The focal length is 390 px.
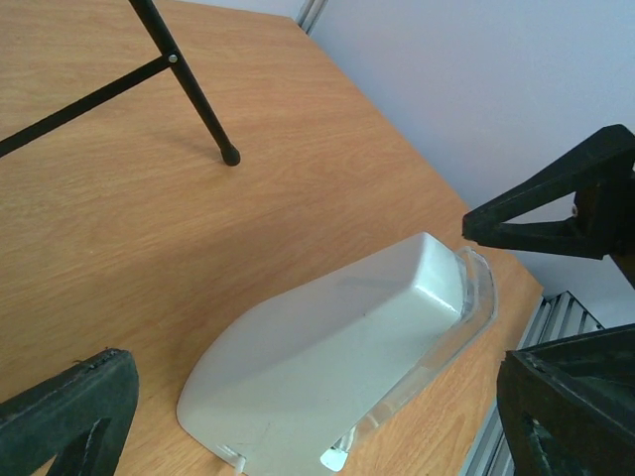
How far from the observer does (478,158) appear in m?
0.672

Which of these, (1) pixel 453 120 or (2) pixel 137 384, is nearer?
(2) pixel 137 384

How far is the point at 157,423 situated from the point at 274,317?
11.6 cm

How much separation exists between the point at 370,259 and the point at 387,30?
2.156 feet

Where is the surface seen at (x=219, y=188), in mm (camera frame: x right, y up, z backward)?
(-98, 48, -403)

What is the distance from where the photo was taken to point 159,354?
27.7 centimetres

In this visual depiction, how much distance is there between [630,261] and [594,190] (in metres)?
0.040

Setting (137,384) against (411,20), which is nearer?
(137,384)

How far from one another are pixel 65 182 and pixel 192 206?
10.5 centimetres

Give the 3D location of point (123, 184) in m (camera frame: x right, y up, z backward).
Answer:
(-0.171, 0.045, -0.346)

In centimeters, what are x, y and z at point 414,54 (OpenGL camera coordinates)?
(17.8, 32.3, -68.9)

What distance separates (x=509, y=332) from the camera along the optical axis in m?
0.513

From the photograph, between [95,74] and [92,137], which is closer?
[92,137]

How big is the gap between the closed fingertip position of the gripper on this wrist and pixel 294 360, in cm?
9.7

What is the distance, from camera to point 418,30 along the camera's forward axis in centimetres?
67.4

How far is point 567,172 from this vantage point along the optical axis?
0.168m

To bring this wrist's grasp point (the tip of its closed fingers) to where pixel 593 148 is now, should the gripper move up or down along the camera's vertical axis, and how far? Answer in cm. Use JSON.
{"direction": "up", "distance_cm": 7.2}

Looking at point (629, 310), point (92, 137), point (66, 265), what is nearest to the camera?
point (66, 265)

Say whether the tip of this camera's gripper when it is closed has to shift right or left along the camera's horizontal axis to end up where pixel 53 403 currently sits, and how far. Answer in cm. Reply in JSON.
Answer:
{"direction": "left", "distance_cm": 4.7}

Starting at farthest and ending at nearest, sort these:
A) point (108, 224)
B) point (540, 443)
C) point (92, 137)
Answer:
point (92, 137) → point (108, 224) → point (540, 443)

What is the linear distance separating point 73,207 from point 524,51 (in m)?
0.638

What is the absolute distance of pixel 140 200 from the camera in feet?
1.134

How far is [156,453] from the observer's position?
241mm

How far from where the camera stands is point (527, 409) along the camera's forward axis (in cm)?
8.1

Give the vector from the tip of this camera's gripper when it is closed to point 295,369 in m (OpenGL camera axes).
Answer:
(-0.010, -0.032, -0.094)

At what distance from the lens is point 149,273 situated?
12.19 inches

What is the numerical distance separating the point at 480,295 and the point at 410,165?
52.8 centimetres
